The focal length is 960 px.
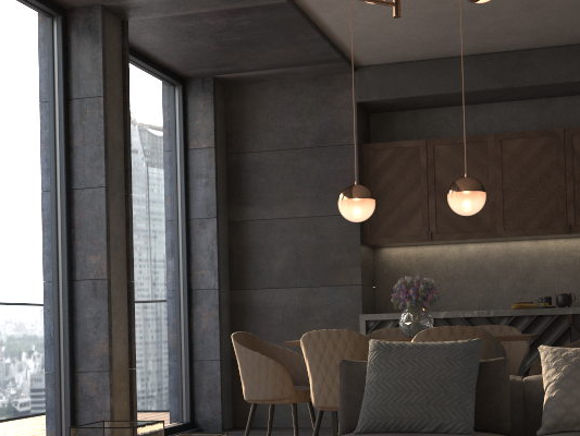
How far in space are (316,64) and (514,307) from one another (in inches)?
101

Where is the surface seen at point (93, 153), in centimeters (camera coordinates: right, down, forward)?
(-129, -42, 642)

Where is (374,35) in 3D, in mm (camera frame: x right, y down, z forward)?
(649, -1378, 7444)

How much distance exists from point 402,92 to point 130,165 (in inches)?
101

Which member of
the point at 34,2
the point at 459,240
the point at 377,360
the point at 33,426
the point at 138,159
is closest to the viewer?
the point at 377,360

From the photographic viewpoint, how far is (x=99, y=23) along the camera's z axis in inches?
256

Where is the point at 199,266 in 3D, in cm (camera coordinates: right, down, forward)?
(-76, 41, 819)

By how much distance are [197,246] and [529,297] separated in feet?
9.39

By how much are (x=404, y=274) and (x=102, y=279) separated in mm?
3106

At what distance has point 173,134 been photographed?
819 cm

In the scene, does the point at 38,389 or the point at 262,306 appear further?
the point at 262,306

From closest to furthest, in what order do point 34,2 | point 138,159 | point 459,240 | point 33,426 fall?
point 33,426, point 34,2, point 138,159, point 459,240

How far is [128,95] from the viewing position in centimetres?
680

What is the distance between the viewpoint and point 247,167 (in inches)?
335

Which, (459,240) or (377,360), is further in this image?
(459,240)

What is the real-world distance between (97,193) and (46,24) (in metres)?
1.13

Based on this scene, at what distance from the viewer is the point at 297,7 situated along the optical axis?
6.74 m

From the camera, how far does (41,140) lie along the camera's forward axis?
625 centimetres

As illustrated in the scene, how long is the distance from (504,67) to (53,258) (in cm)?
395

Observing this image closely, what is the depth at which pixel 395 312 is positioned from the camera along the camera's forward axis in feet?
27.7

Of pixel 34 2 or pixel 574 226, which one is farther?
pixel 574 226

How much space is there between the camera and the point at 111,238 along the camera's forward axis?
646cm

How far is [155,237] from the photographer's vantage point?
25.3 ft
